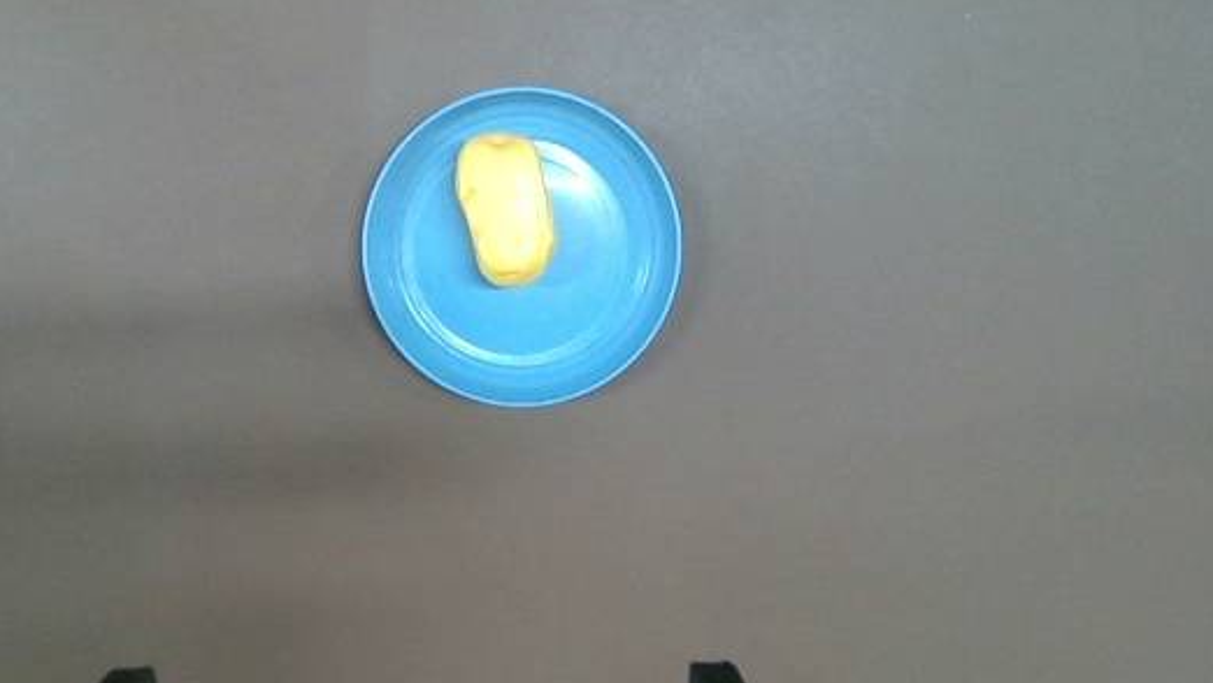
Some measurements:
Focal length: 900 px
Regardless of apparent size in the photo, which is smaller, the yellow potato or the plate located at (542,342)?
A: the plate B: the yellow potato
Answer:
B
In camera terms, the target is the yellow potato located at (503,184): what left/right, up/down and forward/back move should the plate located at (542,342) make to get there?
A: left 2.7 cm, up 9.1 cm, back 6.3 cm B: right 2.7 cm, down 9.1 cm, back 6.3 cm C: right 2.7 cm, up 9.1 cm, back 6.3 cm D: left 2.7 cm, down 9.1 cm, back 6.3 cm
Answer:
A
